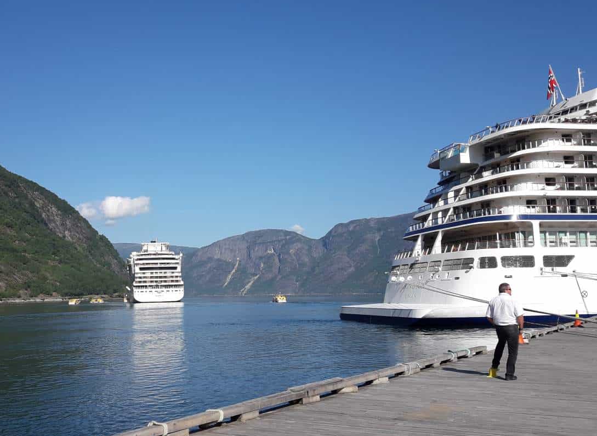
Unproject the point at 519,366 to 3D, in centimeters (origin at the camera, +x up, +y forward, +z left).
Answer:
(-465, 1812, -690)

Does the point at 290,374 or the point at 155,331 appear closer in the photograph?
the point at 290,374

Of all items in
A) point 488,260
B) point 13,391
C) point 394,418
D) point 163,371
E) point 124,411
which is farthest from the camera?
point 488,260

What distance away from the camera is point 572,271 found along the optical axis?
39.2 meters

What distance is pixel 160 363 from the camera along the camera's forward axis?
32205 mm

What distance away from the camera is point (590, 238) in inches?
1609

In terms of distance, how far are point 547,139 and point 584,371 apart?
31132 mm

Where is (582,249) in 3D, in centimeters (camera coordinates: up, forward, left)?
(-213, 3947, -1926)

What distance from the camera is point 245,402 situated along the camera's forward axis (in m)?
11.1

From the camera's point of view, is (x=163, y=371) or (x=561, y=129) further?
(x=561, y=129)

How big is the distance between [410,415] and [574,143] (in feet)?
128

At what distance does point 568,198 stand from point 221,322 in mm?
47989

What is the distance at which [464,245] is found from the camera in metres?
45.4

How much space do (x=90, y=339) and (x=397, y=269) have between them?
27.5 metres

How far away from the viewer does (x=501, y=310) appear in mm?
14667

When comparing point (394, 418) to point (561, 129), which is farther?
point (561, 129)

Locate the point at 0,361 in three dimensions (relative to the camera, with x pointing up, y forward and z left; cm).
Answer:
(-859, 3455, 1790)

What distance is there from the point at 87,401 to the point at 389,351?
1812 cm

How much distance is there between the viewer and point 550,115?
47002mm

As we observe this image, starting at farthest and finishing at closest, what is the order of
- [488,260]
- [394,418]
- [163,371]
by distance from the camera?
[488,260], [163,371], [394,418]

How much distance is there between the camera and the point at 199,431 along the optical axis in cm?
1022

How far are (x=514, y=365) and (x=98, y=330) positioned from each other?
54.2 meters

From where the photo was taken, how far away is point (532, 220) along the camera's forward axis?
40477mm
